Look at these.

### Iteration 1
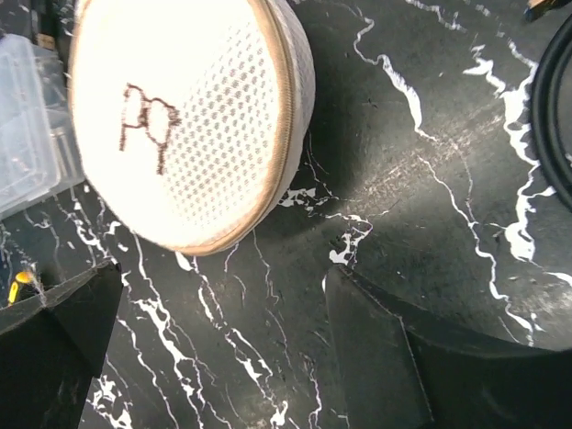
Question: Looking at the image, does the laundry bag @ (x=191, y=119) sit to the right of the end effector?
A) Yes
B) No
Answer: B


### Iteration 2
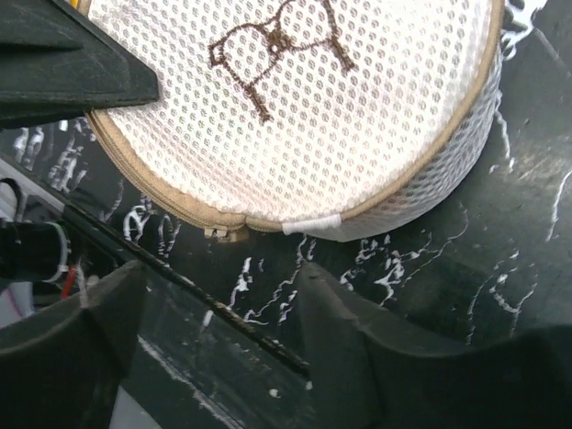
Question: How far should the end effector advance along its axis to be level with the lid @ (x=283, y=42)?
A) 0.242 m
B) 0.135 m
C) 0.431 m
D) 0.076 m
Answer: D

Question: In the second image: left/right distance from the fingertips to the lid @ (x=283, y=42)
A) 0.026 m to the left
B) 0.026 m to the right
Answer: B


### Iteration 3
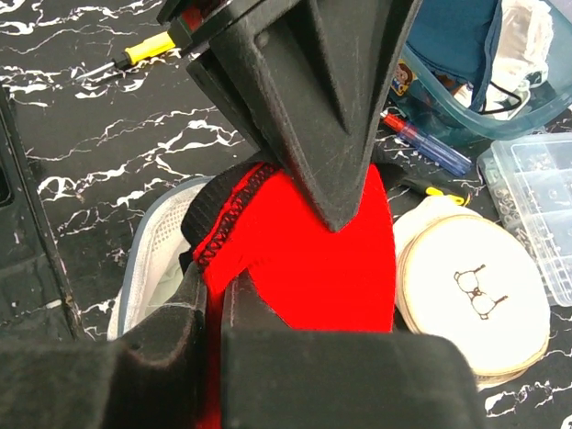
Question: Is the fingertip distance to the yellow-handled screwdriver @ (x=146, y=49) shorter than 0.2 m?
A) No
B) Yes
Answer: A

